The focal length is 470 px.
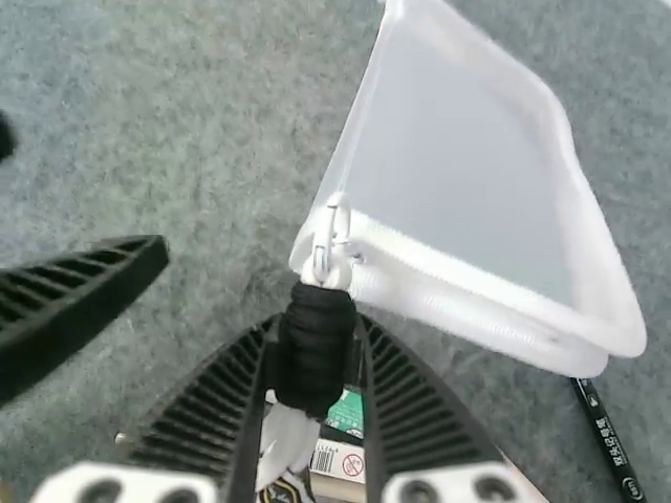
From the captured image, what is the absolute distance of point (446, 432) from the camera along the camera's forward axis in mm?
90

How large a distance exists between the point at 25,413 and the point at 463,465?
0.831 ft

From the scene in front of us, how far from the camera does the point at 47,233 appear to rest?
0.284 meters

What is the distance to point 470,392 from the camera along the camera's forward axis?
258mm

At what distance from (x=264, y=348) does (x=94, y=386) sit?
0.589 feet

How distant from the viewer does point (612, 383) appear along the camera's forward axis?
26.4cm

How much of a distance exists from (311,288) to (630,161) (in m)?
0.271

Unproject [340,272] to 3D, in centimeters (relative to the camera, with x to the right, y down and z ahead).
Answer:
(-0.2, 0.6, 13.7)

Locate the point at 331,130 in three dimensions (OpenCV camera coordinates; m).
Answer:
(-0.010, -0.086, 0.333)

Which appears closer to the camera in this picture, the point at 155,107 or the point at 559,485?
the point at 559,485

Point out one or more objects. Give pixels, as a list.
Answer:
- metal ring (337, 236)

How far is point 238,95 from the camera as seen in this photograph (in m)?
0.341

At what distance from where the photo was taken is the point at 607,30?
13.37 inches

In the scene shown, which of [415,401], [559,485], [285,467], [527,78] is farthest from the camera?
[527,78]

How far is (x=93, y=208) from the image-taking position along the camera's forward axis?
29.2 cm

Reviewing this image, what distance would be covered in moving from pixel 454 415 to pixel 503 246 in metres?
0.196

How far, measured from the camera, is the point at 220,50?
35.5 cm

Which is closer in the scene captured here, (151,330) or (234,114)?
(151,330)
